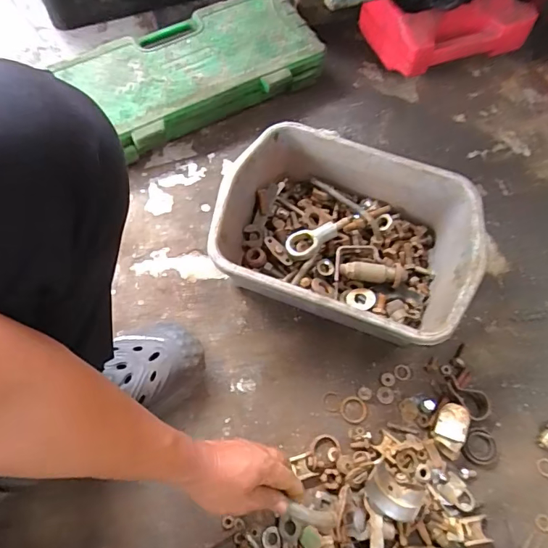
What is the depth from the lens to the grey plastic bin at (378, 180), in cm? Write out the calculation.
Edges: (219, 187), (483, 276)
True size across the view ≈ 39.9 cm
Size in the image = √((483 − 219)² + (276 − 187)²) = 279 px
Focal length ≈ 450 px
Depth = focal length × true size / size in the image = 450 × 39.9 / 279 = 64.4 cm
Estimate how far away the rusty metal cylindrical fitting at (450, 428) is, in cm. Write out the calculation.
Edges: (459, 404), (443, 455)
True size across the view ≈ 6.7 cm
Size in the image = √((459 − 443)² + (455 − 404)²) = 53 px
Depth = focal length × true size / size in the image = 450 × 6.7 / 53 = 56.9 cm
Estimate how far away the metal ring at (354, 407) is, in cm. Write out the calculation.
Edges: (354, 396), (354, 425)
True size across the view ≈ 3.9 cm
Size in the image = 425 − 396 = 29 px
Depth = focal length × true size / size in the image = 450 × 3.9 / 29 = 60.5 cm
